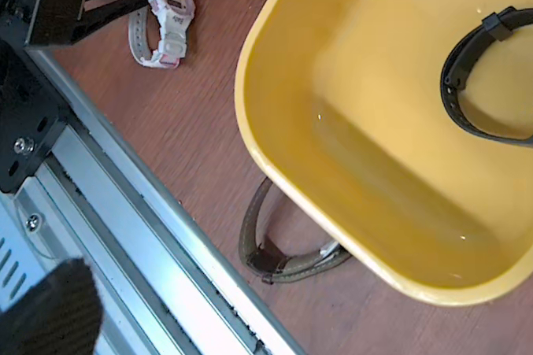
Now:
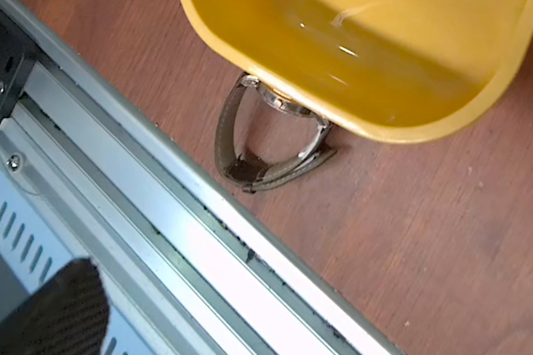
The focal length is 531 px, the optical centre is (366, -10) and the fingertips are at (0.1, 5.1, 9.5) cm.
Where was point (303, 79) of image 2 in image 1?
[335, 209]
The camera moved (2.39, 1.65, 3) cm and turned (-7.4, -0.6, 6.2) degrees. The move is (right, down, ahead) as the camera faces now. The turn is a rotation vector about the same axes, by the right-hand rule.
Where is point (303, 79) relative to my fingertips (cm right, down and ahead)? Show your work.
Same point in image 1: (335, 209)
Lens distortion: small
Without the rotation = (335, 209) rotated by (7.4, 0.6, -6.2) degrees = (361, 134)
Disparity in x = 361 - 303 = 58 px
Pixels from centre = 361 - 366 = -5 px
Depth = (focal length × move right - pixels from centre × move ahead) / disparity = (531 × 2.39 - (-5) × 3) / 58 = (1269.09 - (-15)) / 58 = 1284.09 / 58 = 22.1 cm
Right of the camera ≈ -2.6 cm
Down from the camera ≈ 3.5 cm
Offset = (right, down, depth) - fingertips = (-2.6, 3.5, 22.1) - (0.1, 5.1, 9.5) = (-2.7, -1.6, 12.6) cm
Between the fingers? no
